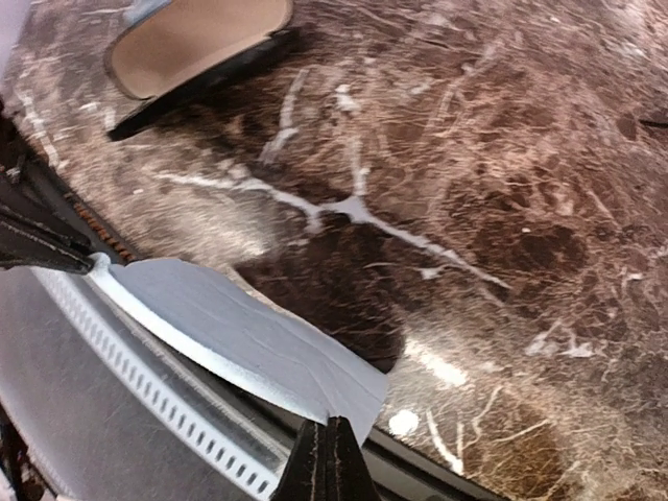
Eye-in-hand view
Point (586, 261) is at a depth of 6.5 inches.
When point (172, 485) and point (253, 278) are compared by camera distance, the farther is point (172, 485).
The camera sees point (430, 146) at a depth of 7.6 inches.
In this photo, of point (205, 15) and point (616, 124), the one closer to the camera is point (616, 124).
